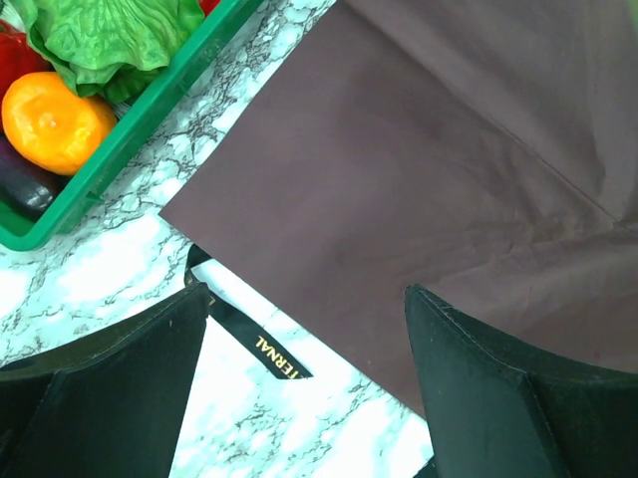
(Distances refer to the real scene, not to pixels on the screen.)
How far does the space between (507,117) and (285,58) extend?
226 mm

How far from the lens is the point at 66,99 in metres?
0.307

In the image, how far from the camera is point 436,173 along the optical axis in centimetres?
38.0

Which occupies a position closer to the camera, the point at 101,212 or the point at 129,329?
the point at 129,329

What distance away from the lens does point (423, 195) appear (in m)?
0.379

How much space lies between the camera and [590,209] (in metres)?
0.389

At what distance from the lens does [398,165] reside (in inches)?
14.86

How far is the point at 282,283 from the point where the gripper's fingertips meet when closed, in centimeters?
22.4

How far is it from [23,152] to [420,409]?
413mm

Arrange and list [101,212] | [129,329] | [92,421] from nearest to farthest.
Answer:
1. [92,421]
2. [129,329]
3. [101,212]

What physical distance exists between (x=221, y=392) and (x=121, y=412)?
0.303 meters

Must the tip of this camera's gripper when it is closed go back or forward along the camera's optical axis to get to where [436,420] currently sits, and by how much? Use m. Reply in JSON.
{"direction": "back", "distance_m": 0.037}

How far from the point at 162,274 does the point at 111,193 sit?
9.0cm

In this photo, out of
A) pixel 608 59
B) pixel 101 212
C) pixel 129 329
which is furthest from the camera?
pixel 608 59

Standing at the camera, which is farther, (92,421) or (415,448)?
(415,448)

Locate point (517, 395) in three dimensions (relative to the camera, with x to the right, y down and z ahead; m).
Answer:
(0.034, 0.026, 0.066)

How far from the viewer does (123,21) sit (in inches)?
10.73

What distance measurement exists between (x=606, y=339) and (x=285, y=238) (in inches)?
13.14

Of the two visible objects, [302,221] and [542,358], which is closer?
[542,358]

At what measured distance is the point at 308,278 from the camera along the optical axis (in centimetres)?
37.1

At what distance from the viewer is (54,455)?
0.218 ft

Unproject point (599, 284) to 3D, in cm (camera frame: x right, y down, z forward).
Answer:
(27.8, 4.0, 38.6)

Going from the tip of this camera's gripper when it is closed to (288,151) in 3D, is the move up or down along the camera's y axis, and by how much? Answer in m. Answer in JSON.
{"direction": "up", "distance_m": 0.106}

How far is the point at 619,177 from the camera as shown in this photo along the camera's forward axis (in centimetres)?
39.0

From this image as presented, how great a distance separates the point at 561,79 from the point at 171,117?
1.266 ft

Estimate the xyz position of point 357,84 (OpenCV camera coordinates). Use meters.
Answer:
(0.034, -0.154, 0.376)

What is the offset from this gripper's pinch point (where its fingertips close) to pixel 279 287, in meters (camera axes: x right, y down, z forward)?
(-0.033, 0.022, 0.220)
